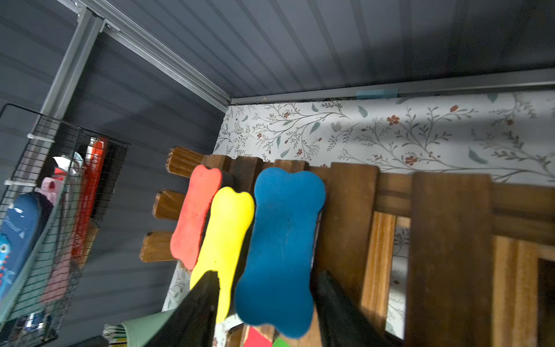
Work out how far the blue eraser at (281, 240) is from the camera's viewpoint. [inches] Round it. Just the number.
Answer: 4
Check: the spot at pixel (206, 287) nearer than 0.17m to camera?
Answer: yes
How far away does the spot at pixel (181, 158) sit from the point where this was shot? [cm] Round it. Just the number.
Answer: 18
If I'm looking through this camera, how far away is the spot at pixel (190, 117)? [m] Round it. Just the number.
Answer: 0.63
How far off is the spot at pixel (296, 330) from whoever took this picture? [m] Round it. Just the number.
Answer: 0.08
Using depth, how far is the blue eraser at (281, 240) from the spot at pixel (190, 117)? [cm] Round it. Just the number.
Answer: 63
